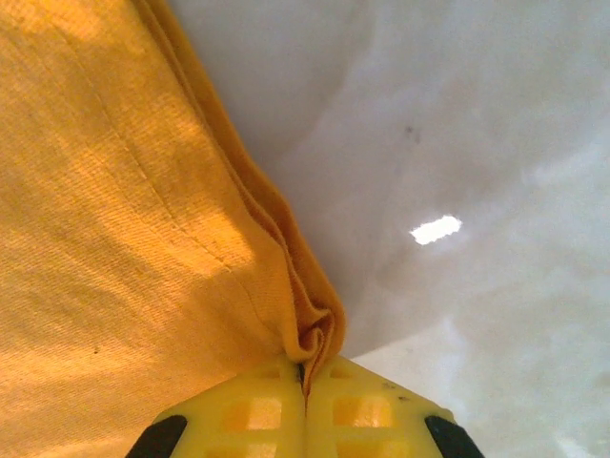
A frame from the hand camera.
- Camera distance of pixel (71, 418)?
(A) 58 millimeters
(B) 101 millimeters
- (B) 101 millimeters
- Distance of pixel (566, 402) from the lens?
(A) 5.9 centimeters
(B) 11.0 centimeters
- (B) 11.0 centimeters
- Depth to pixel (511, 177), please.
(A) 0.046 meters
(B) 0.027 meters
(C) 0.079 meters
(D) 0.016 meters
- (C) 0.079 meters
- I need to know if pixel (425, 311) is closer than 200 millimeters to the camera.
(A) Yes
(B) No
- (A) Yes
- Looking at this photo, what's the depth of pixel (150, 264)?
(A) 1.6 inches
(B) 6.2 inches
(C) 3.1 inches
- (C) 3.1 inches
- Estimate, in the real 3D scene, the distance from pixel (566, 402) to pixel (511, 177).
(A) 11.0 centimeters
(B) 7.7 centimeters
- (B) 7.7 centimeters
